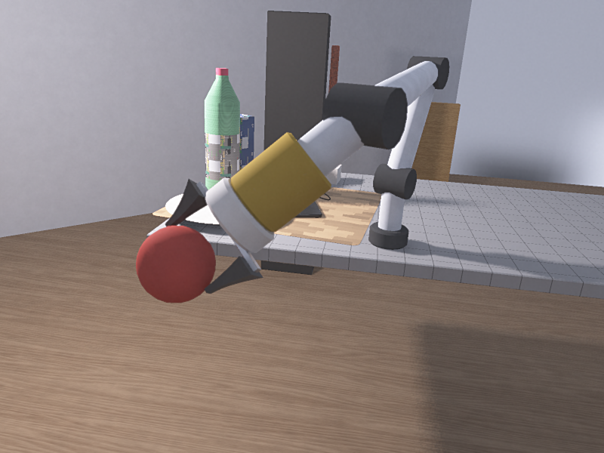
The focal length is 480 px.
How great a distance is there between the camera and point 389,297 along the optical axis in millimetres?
2587

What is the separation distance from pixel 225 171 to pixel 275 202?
30.51 inches

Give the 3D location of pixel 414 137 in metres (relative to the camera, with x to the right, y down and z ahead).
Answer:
(0.216, -0.170, 0.912)

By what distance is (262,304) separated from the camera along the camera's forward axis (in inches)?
95.88

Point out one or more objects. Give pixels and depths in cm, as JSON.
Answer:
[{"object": "bottle", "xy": [221, 130], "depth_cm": 117.3}]

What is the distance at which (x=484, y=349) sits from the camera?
84.95 inches

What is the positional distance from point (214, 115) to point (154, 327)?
1341 millimetres

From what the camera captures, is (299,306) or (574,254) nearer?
(574,254)

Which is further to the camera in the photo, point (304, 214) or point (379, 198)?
point (379, 198)

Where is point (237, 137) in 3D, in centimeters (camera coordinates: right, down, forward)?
(-16.3, -22.5, 120.5)

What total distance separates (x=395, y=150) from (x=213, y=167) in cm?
49.7

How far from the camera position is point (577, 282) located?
84.4 centimetres

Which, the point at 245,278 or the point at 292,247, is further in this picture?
the point at 292,247

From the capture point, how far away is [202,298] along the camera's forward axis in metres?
2.462

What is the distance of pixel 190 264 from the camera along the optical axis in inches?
18.51

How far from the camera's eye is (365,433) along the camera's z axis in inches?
64.21

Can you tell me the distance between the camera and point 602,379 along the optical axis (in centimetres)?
199.1

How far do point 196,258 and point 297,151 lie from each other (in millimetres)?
146
